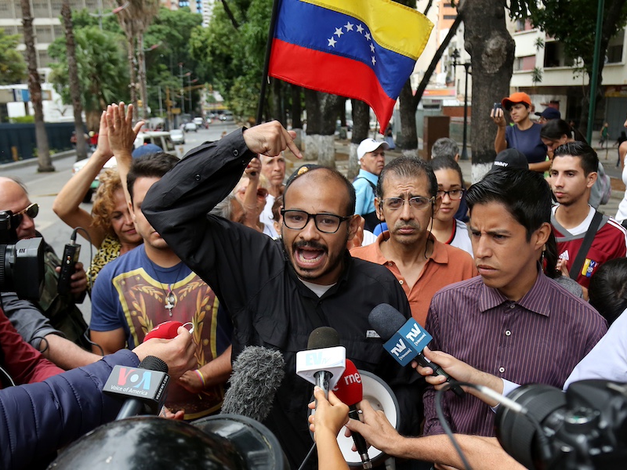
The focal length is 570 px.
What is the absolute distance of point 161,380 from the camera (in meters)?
1.40

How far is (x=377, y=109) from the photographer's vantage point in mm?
3803

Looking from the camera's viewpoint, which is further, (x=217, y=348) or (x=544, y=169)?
(x=544, y=169)

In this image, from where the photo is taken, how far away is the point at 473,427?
2.11m

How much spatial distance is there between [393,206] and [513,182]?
0.91 metres

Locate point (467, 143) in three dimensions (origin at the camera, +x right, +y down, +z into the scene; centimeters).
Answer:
(773, -459, 2880)

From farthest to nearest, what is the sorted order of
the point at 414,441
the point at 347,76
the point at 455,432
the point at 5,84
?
the point at 5,84
the point at 347,76
the point at 455,432
the point at 414,441

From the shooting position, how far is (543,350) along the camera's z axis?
6.84 feet

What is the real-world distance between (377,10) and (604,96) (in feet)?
95.0

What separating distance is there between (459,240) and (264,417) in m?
2.16

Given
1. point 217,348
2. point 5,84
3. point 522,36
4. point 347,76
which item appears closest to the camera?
point 217,348

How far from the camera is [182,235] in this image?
2121 millimetres

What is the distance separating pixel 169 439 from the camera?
1.12m

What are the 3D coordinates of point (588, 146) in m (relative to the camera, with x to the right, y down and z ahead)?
(1.75, -0.56, 3.67)

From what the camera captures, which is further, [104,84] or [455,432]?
[104,84]

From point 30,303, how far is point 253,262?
1.36 metres

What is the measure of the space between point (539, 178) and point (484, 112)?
17.5 ft

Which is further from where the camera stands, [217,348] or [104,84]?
[104,84]

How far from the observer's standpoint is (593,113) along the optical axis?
978 centimetres

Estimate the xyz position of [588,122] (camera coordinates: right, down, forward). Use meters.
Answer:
(4.54, -1.86, 9.52)

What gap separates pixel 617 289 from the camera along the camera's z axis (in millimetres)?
2411

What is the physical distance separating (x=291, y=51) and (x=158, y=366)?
245cm

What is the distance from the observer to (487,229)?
7.27ft
